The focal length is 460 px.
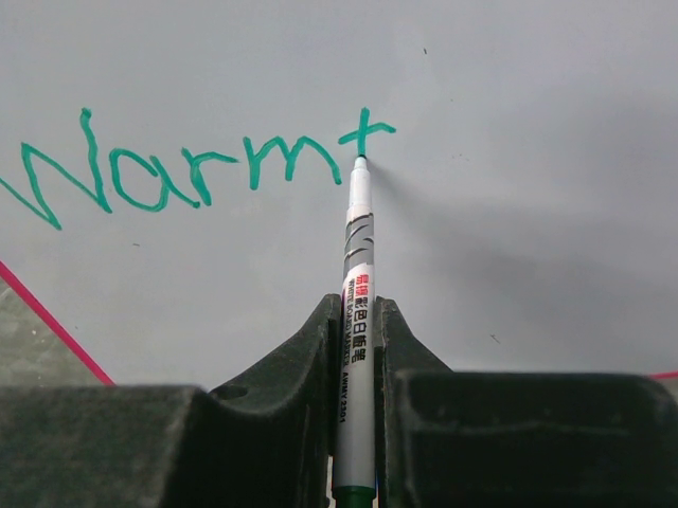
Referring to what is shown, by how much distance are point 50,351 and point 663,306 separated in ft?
1.470

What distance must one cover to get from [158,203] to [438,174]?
0.401 feet

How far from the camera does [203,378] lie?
29.5 centimetres

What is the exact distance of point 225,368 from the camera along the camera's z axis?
289mm

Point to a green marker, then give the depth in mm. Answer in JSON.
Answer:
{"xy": [358, 238], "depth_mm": 154}

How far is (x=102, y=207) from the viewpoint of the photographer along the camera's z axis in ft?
0.691

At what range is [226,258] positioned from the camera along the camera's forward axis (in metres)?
0.230

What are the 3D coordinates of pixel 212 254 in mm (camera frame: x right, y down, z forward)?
(-60, 0, 228)

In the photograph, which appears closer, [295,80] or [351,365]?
[351,365]

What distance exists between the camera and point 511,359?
0.281 m

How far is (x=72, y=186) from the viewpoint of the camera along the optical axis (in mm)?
203

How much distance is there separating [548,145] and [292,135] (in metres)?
0.104

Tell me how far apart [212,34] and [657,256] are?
0.753 feet

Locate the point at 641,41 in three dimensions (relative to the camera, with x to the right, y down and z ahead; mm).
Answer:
(107, -76, 152)

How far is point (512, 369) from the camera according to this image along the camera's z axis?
0.944 feet

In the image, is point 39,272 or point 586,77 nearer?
point 586,77

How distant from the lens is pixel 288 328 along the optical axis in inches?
10.39

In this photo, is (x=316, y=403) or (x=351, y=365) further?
(x=351, y=365)
